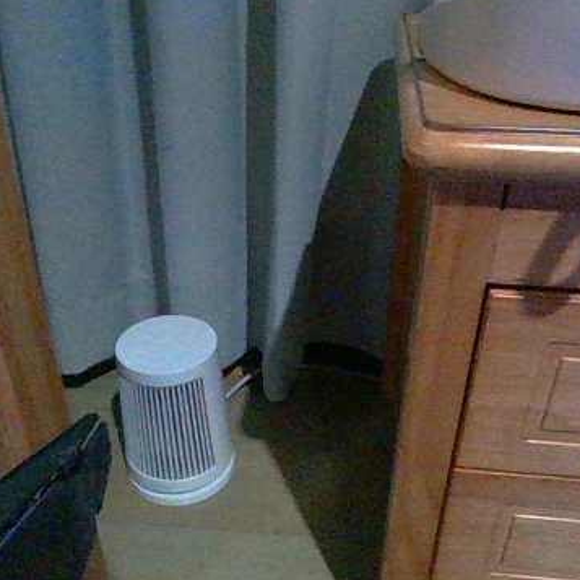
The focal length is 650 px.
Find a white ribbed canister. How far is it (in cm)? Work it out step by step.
Location: (174, 411)
Opposite edges: (159, 317), (187, 504)
Span in pixels = sqrt((187 - 159)^2 + (504 - 317)^2) = 189 px
Real span: about 22.8 cm
Distance from the camera = focal length * real span / span in pixels = 650 * 22.8 / 189 = 78.4 cm
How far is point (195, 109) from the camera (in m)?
0.713
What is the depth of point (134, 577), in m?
0.689
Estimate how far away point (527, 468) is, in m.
0.452
